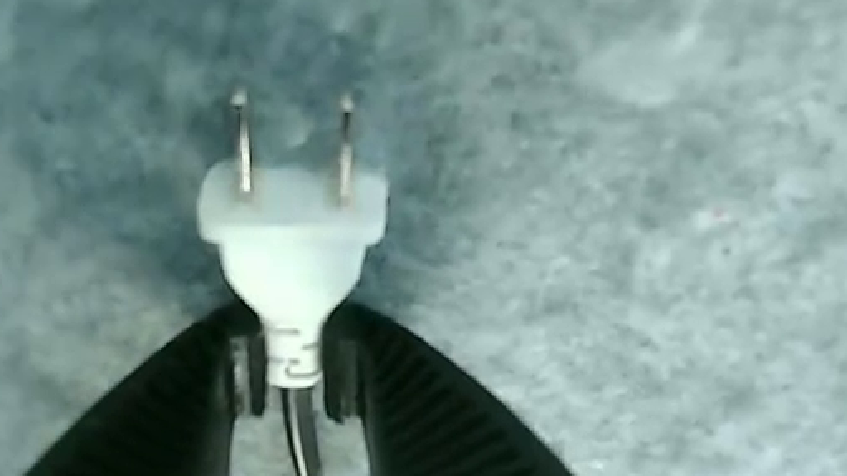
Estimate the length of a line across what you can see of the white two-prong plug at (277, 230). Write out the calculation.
Physical size ≈ 2.7 cm
Opposite edges: (199, 202), (363, 261)
Size in pixels = √((363 - 199)² + (261 - 202)²) = 174 px
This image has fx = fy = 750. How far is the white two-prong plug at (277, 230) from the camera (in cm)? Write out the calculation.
Depth = focal length × physical size / size in pixels = 750 × 2.7 / 174 = 11.6 cm
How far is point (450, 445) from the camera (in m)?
0.09
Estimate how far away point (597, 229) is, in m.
0.12
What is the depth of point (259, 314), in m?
0.11
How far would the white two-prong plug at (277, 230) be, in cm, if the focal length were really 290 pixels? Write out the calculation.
Depth = focal length × physical size / size in pixels = 290 × 2.7 / 174 = 4.5 cm
